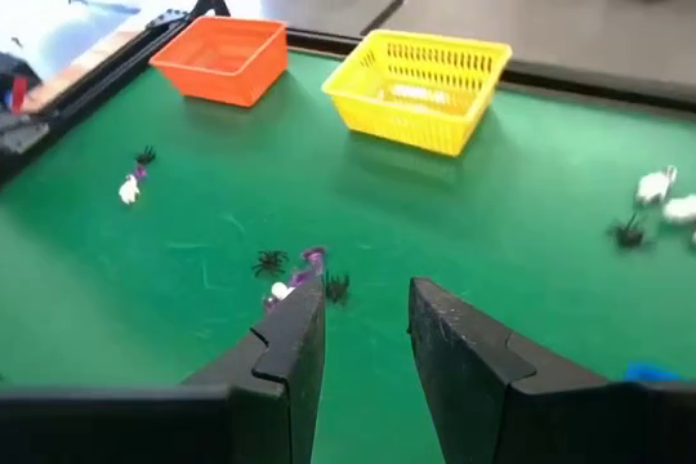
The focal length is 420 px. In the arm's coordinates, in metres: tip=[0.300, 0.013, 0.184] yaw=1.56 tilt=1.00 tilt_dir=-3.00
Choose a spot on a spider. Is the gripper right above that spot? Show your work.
Spider: pixel (271, 258)
Where the gripper would land: (421, 436)
Offset right in the picture ≈ -0.117 m
Offset up in the picture ≈ 0.148 m
Picture right, in the arm's axes = (cos(yaw), sin(yaw)) = (cos(1.56), sin(1.56)) = (0.011, 1.000)
Picture up, in the arm's axes = (-sin(yaw), cos(yaw)) = (-1.000, 0.011)
Move = offset right × picture right + offset up × picture up = -0.117 × (0.011, 1.000) + 0.148 × (-1.000, 0.011) = (-0.149, -0.115) m
New position = tip + move = (0.300, 0.013) + (-0.149, -0.115) = (0.151, -0.102) m
Length of the move = √((-0.149)² + (-0.115)²) = 0.188 m
Lined up (within 0.02 m)? 0.188 ≥ 0.02, so no
